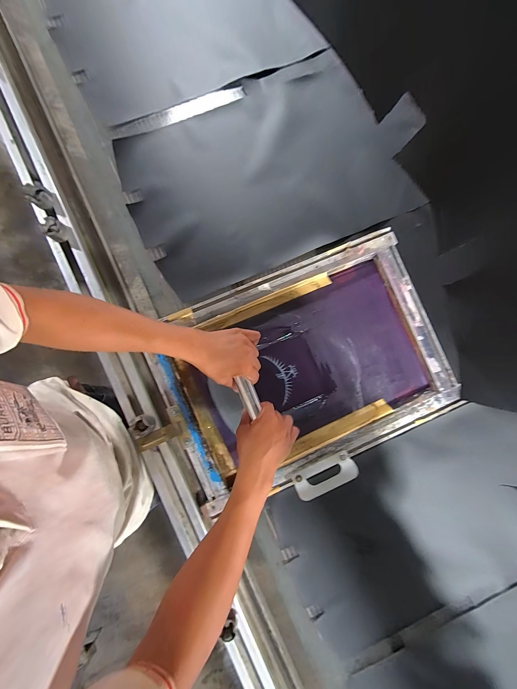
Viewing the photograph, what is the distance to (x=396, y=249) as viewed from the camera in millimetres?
566

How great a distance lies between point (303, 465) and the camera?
1.645ft

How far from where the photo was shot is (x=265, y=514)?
1.696 feet

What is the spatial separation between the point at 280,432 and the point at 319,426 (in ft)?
0.533

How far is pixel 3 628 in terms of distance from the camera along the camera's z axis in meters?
0.172

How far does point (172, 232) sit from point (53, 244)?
0.216m

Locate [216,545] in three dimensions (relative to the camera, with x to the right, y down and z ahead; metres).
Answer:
(-0.050, 0.252, 0.314)

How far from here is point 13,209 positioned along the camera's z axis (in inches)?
57.70

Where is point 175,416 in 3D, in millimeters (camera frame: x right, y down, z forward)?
(-154, 143, 511)

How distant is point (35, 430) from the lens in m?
0.297

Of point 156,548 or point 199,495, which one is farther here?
point 156,548

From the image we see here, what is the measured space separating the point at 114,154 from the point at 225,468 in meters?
0.696

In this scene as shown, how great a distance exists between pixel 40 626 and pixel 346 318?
576 mm

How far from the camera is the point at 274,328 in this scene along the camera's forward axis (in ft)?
1.844

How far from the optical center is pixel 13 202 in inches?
57.73

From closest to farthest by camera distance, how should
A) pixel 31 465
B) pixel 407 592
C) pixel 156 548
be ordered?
1. pixel 31 465
2. pixel 407 592
3. pixel 156 548

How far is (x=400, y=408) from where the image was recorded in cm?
52.8

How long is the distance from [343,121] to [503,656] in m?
1.191

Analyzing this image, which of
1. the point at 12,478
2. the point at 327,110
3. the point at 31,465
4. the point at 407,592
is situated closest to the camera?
the point at 12,478

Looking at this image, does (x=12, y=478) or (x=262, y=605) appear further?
(x=262, y=605)

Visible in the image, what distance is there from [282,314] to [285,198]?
0.249 metres

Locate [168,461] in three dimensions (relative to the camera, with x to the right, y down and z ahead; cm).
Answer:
(-16.9, 23.1, 50.9)

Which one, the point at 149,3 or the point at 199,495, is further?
the point at 149,3
